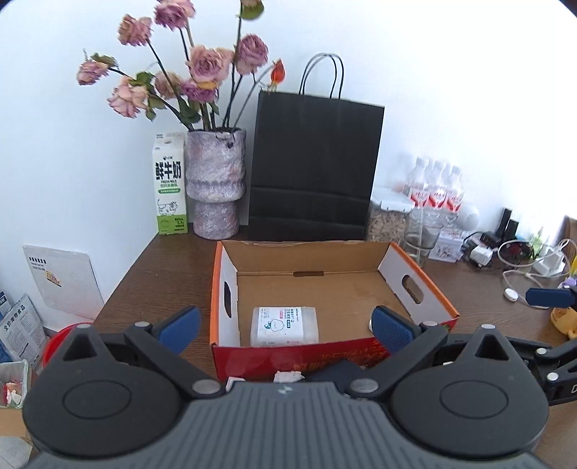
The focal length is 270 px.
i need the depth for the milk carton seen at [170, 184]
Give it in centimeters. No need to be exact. 55 centimeters.
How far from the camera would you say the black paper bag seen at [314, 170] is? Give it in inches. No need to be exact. 21 inches.
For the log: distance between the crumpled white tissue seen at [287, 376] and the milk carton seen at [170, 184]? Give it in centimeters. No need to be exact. 47 centimeters.
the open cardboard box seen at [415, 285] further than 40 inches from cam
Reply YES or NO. NO.
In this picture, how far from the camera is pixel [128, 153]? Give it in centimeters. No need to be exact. 60 centimeters.
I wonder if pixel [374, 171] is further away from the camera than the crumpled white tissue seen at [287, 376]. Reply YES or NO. YES.
